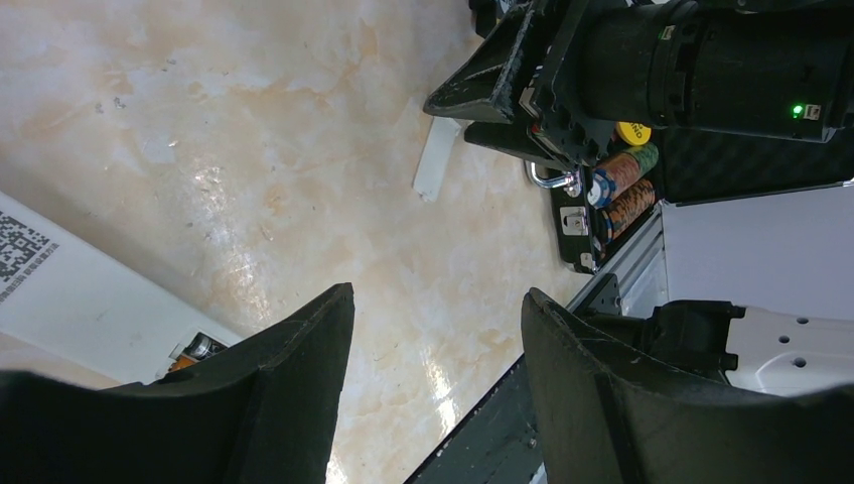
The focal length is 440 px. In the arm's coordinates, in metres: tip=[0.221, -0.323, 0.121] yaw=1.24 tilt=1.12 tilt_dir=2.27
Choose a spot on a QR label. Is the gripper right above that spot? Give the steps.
QR label: at (22, 241)
Spot straight below the gripper: (279, 281)
Error right in the picture ≈ -0.099 m
Error up in the picture ≈ 0.019 m
Picture right, in the arm's axes = (cos(yaw), sin(yaw)) = (cos(1.24), sin(1.24)) = (0.325, 0.946)
Picture up, in the arm's axes = (-sin(yaw), cos(yaw)) = (-0.946, 0.325)
Move = error right × picture right + error up × picture up = -0.099 × (0.325, 0.946) + 0.019 × (-0.946, 0.325) = (-0.050, -0.087) m
Goal = tip + move = (0.221, -0.323) + (-0.050, -0.087) = (0.171, -0.410) m
Length of the move = √((-0.050)² + (-0.087)²) = 0.100 m
Lined up (within 0.02 m)? 0.100 ≥ 0.02, so no
